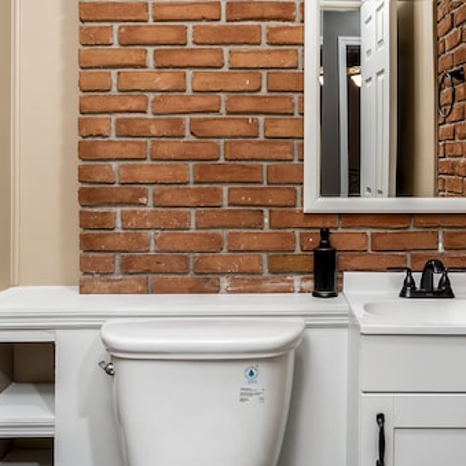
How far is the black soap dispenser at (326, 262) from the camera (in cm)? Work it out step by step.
Edge pixels: (324, 228), (324, 298)
True size ≈ 20.7 cm
Size in pixels = 298 − 228 = 70 px
Focal length ≈ 620 px
Distance from the camera = focal length × true size / size in pixels = 620 × 20.7 / 70 = 183.3 cm
